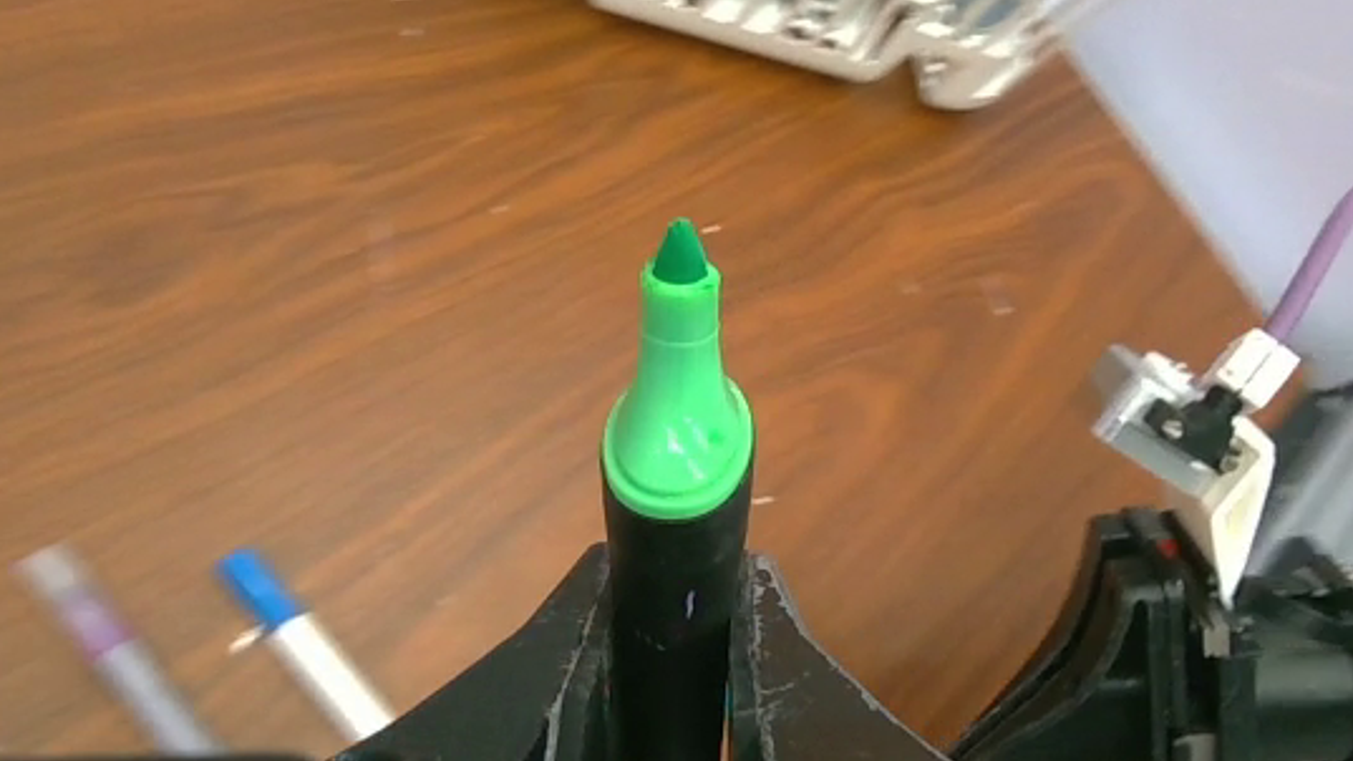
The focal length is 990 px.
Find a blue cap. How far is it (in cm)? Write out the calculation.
Position in the image: (245, 573)
Opposite edges: (231, 556), (283, 620)
Size in pixels = √((283 - 231)² + (620 - 556)²) = 82 px
Physical size ≈ 2.8 cm
Distance from the camera = focal length × physical size / size in pixels = 990 × 2.8 / 82 = 33.8 cm
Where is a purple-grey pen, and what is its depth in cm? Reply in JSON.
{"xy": [54, 573], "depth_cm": 30.5}
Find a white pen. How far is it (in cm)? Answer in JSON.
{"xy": [296, 636], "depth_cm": 32.9}
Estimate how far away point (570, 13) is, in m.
0.501
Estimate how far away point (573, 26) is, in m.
0.499
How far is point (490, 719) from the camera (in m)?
0.082
